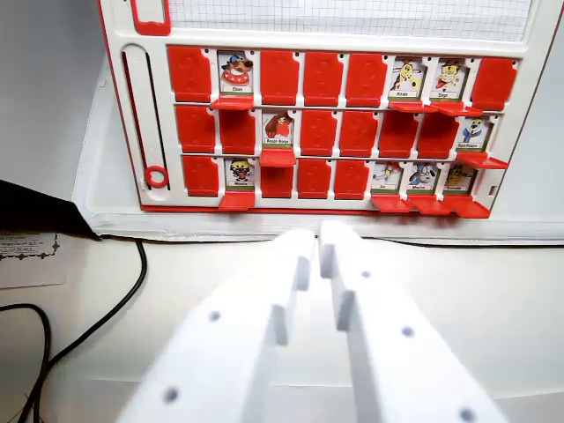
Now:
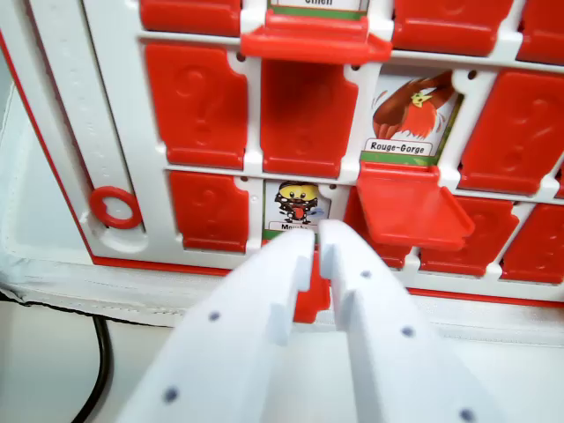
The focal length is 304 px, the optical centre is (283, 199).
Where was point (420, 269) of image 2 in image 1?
[299, 197]
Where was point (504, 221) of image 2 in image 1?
[324, 168]
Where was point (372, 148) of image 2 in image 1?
[267, 142]
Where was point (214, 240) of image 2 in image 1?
[202, 190]
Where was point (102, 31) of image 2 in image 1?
[160, 102]
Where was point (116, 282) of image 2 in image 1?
[152, 221]
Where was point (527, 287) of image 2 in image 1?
[348, 202]
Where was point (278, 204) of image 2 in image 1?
[232, 171]
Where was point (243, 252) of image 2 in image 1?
[216, 195]
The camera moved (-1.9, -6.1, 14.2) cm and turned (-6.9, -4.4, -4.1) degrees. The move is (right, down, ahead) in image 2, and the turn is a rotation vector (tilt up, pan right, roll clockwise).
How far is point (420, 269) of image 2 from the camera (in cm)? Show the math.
In image 1: (299, 197)
Lens distortion: small
Corrected for the turn = (299, 197) rotated by (6.9, 4.4, 4.1) degrees = (324, 162)
Disparity in y = 162 - 269 = -107 px
Pixels from centre = 162 - 199 = -37 px
Depth = (focal length · move down - pixels from centre · move ahead) / disparity = (304 · (-6.1) - (-37) · 14.2) / (-107) = (-1854.4 - (-525.4)) / (-107) = -1329 / (-107) = 12.4 cm
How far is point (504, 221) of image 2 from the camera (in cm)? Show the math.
In image 1: (324, 168)
Lens distortion: small
Corrected for the turn = (324, 168) rotated by (6.9, 4.4, 4.1) degrees = (353, 134)
Disparity in x = 353 - 504 = -151 px
Pixels from centre = 353 - 283 = 70 px
Depth = (focal length · move right - pixels from centre · move ahead) / disparity = (304 · (-1.9) - 70 · 14.2) / (-151) = (-577.6 - 994) / (-151) = -1571.6 / (-151) = 10.4 cm
